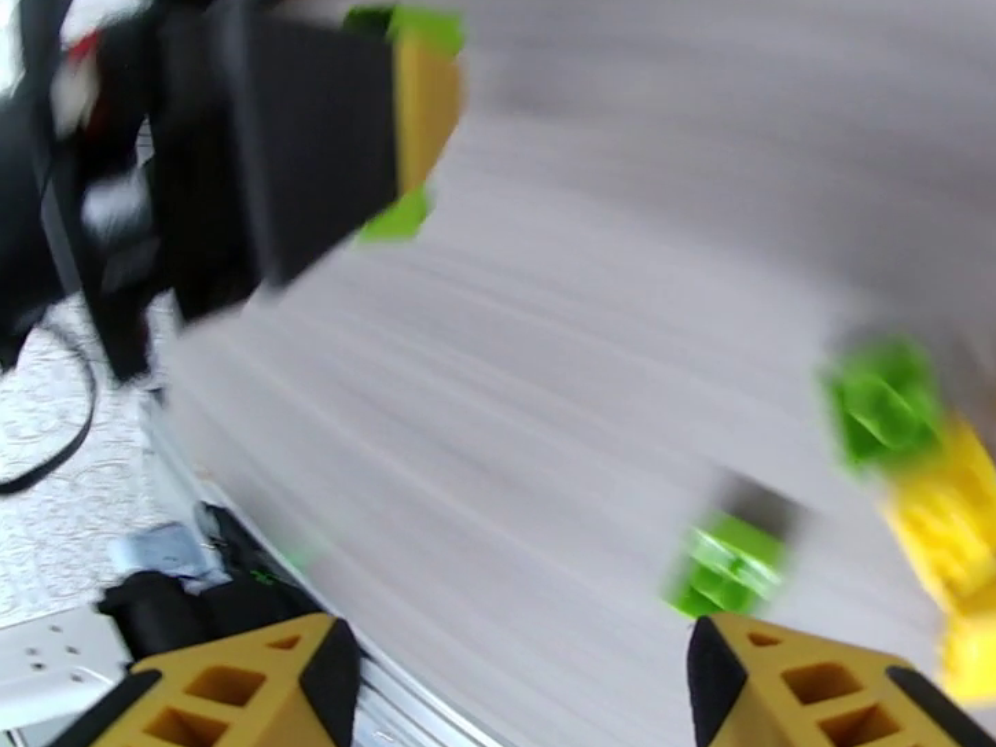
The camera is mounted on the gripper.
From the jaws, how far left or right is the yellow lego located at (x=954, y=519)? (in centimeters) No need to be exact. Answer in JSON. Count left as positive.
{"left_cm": -10}
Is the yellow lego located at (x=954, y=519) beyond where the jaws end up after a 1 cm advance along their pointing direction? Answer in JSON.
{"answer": true}
